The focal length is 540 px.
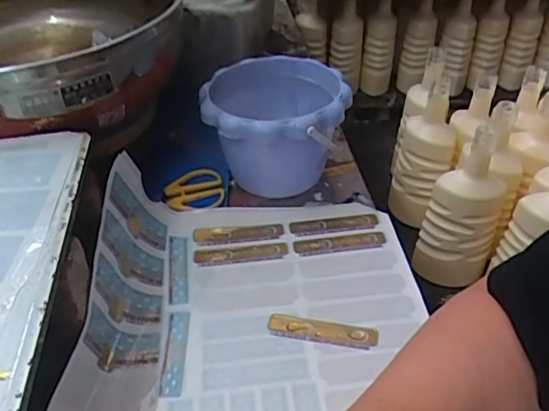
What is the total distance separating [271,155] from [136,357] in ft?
0.735

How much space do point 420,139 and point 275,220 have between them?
38.4 cm

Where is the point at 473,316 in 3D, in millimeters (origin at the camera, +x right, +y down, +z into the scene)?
(117, 65, 320)

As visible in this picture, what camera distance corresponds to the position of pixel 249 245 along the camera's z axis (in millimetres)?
543

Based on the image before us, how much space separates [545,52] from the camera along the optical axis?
142.8 centimetres

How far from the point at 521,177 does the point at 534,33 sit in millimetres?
770

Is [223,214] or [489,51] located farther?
[489,51]

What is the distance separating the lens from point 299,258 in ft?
1.741

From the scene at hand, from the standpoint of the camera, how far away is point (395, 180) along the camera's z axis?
0.951 meters

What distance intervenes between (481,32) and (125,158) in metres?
1.243

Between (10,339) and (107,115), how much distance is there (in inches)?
9.43

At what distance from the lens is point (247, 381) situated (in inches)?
16.86

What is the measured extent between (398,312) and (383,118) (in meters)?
0.942

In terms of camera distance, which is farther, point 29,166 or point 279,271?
point 279,271

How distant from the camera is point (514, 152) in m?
0.799

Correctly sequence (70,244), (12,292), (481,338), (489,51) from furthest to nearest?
(489,51), (70,244), (12,292), (481,338)

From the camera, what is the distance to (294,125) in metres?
0.499

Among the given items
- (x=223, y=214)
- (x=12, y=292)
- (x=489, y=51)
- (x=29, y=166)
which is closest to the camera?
(x=12, y=292)

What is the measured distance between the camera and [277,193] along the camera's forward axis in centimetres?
59.5

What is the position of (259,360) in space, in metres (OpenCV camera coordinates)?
(-0.012, 0.127, 0.445)

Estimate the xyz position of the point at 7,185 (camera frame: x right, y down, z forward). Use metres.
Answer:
(-0.205, -0.015, 0.417)

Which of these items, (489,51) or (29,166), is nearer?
(29,166)

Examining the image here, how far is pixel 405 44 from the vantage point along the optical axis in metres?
1.384
